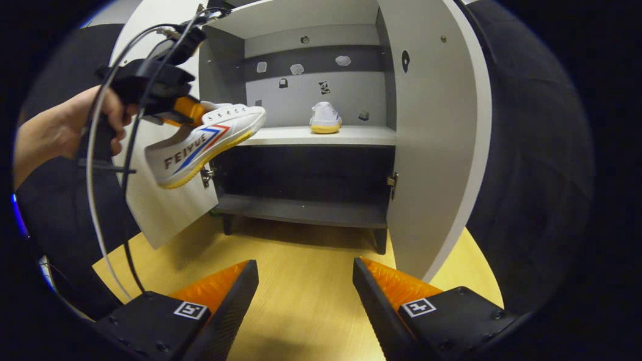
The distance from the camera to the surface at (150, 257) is 38.1 cm.
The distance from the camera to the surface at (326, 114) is 38.6 cm.
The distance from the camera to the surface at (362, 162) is 64.5 cm.
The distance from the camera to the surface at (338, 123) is 40.2 cm.
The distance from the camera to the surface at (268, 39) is 51.8 cm.
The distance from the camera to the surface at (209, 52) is 37.4 cm.
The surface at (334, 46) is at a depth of 50.5 cm.
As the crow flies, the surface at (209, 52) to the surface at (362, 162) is 63.4 cm.
